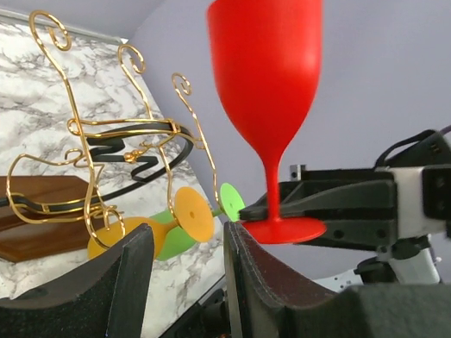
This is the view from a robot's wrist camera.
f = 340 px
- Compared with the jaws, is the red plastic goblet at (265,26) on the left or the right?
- right
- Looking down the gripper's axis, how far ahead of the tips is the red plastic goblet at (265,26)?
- 12.3 centimetres
